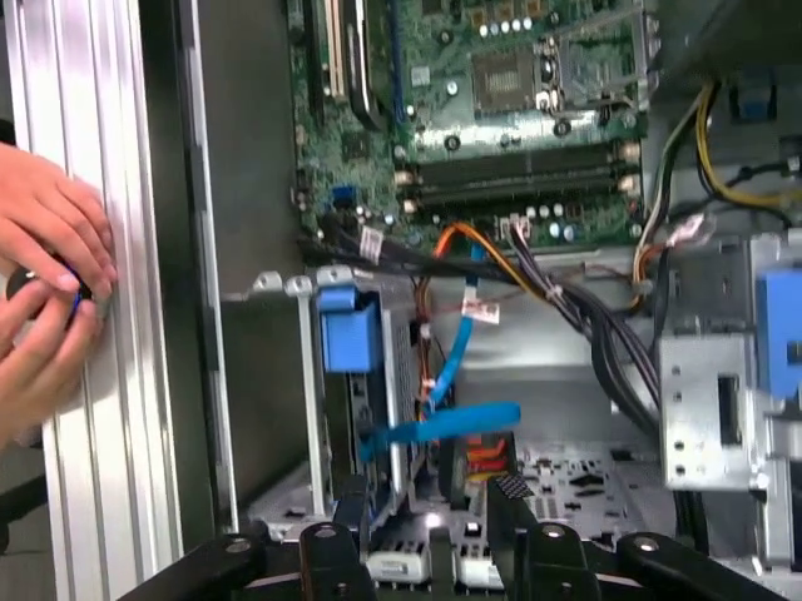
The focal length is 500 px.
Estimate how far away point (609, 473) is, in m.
0.319
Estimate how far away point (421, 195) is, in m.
0.346
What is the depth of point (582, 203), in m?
0.334
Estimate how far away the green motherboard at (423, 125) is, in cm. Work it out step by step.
True span ≈ 24.9 cm
Endpoints: (296, 125), (645, 125)
Apparent span = 645 − 296 = 349 px
Distance = focal length × true span ÷ apparent span = 500 × 24.9 ÷ 349 = 35.7 cm
